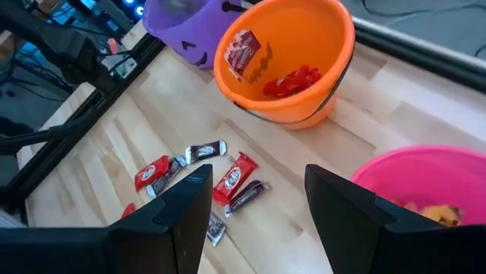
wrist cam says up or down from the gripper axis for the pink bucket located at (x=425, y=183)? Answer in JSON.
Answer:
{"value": "down"}
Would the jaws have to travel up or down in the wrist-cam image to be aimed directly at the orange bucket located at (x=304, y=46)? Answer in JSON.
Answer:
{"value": "up"}
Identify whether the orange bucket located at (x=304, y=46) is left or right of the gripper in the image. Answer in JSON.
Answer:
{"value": "right"}
